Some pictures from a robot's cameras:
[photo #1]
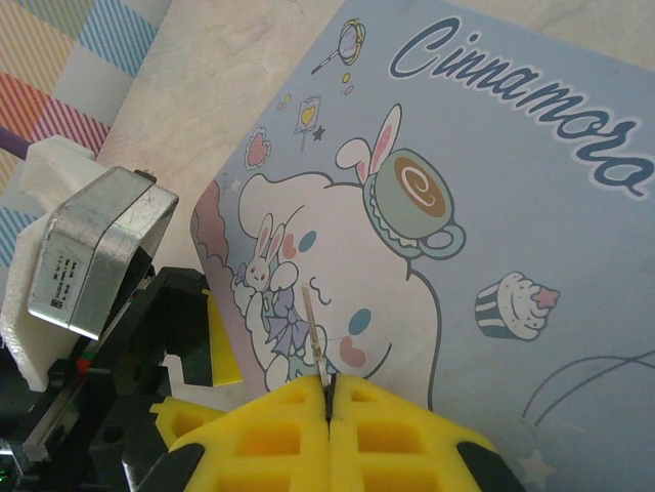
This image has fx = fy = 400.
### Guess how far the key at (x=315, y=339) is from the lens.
110 mm.

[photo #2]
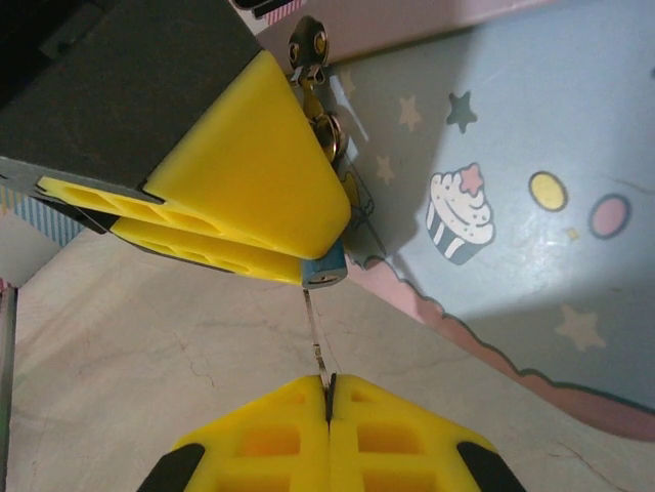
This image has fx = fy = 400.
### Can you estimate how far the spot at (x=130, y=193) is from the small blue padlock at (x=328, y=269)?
45 mm.

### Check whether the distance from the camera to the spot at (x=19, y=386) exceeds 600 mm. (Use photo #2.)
No.

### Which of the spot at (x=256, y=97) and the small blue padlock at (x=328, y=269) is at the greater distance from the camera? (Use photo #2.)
The small blue padlock at (x=328, y=269).

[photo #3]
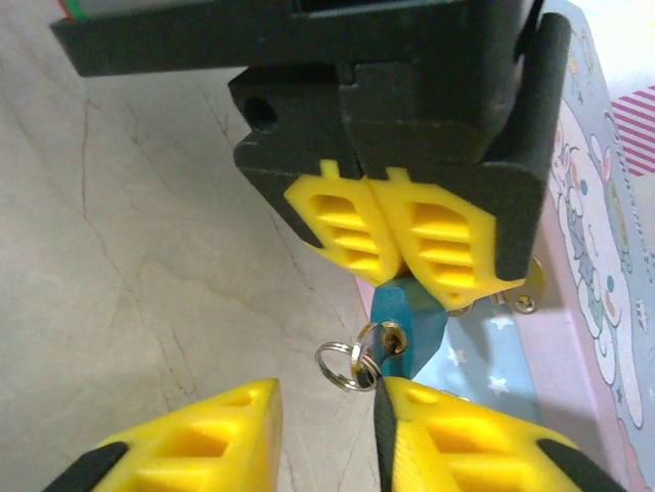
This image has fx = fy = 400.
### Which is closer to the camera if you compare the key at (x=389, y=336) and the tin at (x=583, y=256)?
The key.

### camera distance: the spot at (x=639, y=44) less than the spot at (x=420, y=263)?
No.

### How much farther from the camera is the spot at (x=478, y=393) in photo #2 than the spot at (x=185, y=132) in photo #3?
36 mm.

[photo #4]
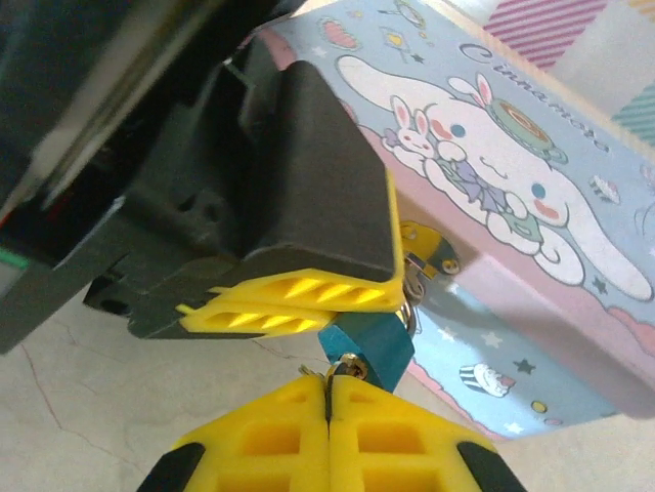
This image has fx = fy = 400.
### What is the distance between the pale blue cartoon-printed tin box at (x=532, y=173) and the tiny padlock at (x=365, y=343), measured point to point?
96 mm.

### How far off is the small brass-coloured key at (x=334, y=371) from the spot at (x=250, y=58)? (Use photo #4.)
73 mm.

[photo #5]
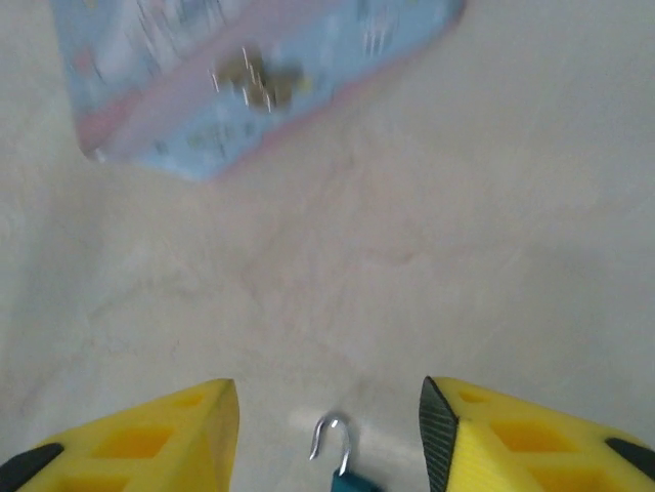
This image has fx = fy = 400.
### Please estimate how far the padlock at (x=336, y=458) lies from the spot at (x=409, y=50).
197 mm.

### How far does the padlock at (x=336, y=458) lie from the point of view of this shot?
194 mm.

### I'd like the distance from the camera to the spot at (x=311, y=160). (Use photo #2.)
84 mm.

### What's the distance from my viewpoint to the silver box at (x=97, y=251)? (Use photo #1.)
109 mm.

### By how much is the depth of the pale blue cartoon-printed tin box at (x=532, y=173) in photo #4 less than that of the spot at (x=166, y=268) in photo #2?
222 mm.

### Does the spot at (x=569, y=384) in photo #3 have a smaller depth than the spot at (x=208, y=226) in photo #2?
No.

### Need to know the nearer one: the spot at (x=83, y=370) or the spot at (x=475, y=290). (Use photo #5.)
The spot at (x=475, y=290).

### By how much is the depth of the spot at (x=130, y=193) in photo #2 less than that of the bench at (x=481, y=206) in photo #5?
95 mm.

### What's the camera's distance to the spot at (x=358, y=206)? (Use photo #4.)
86 mm.

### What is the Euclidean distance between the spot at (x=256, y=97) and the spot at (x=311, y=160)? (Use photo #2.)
17 mm.

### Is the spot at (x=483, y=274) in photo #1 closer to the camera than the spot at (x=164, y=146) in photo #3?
Yes.

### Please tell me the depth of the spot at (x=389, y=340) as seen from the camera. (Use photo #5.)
184 mm.

